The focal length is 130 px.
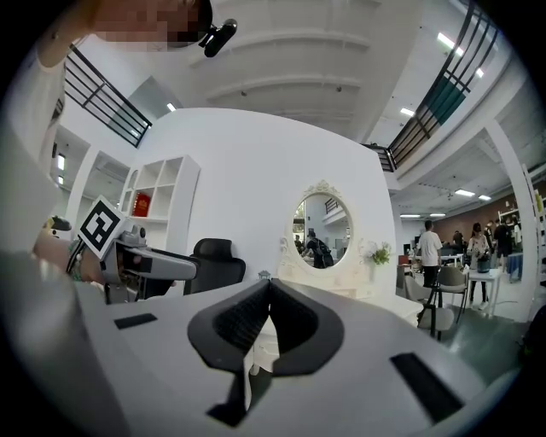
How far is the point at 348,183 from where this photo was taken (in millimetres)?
1016

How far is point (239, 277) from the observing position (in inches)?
34.08

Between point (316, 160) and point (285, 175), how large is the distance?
331 millimetres

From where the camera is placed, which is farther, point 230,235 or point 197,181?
point 197,181

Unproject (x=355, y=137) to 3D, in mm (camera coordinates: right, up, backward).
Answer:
(3183, 3027, -4059)

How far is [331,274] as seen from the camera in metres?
0.824

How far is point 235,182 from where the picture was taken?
1.177m

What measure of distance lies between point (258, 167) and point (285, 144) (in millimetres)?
365

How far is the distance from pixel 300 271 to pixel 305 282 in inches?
3.28

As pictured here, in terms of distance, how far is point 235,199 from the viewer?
1.135 metres

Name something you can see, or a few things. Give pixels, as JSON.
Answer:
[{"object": "mirror", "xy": [321, 227]}]

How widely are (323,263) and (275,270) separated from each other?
37.3cm

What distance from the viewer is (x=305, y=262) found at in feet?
2.846

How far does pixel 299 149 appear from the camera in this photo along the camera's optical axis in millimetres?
1156

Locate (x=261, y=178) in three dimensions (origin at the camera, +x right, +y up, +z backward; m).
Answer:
(-0.108, 0.337, -1.145)

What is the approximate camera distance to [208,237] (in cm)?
107.7

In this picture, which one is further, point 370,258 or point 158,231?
point 158,231

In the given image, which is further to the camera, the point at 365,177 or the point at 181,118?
the point at 181,118
